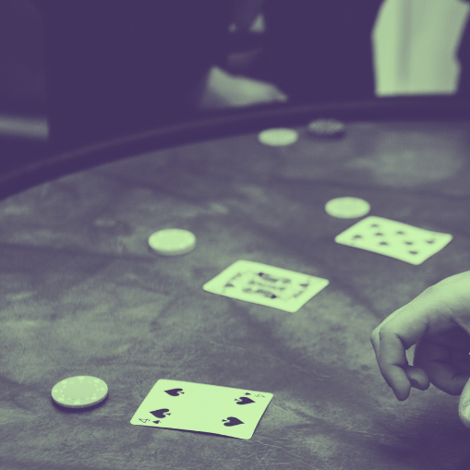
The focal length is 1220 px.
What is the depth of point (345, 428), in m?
0.826
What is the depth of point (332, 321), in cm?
97.4
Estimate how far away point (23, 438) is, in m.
0.802
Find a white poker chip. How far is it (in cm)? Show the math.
Pixel: (79, 391)
Opposite edges: (51, 394), (108, 389)
Span in the image = sqrt((108 - 51)**2 + (394 - 389)**2) = 57 px
Real span ~ 4.0 cm
Depth = focal length * real span / span in the image = 1220 * 4.0 / 57 = 85.6 cm
